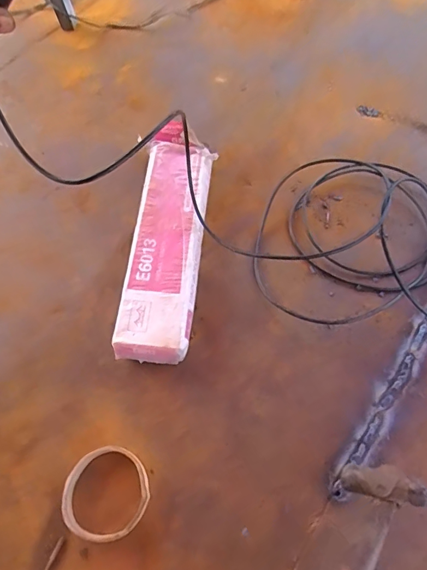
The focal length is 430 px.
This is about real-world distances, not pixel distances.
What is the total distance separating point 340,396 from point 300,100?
19.05 inches

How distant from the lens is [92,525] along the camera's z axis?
45.4 centimetres

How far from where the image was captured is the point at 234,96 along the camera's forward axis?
705mm

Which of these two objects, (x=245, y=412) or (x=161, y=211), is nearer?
(x=245, y=412)

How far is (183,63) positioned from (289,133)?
0.22m

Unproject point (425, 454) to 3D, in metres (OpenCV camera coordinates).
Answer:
(0.233, 0.186, 0.471)

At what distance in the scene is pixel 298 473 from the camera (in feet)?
1.52

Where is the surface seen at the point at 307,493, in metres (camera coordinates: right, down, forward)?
(0.099, 0.221, 0.454)

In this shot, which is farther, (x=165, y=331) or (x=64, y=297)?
(x=64, y=297)

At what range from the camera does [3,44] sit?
2.422ft

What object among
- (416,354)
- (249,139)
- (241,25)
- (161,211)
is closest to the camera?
(416,354)

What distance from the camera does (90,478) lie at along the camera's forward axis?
0.47m

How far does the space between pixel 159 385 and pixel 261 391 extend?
0.12 m

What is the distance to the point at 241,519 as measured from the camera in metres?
0.45

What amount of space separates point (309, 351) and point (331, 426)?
88 millimetres

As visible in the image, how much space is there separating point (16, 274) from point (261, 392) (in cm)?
35.2

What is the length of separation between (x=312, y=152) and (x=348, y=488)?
0.49m

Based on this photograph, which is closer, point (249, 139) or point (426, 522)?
point (426, 522)

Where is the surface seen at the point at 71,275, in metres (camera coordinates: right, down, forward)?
(-0.189, -0.013, 0.569)

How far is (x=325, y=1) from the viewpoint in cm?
82.5

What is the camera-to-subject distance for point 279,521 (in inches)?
17.55

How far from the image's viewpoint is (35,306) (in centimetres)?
54.8

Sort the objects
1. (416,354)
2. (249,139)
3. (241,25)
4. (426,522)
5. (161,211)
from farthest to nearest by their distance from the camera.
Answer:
(241,25) > (249,139) > (161,211) > (416,354) > (426,522)
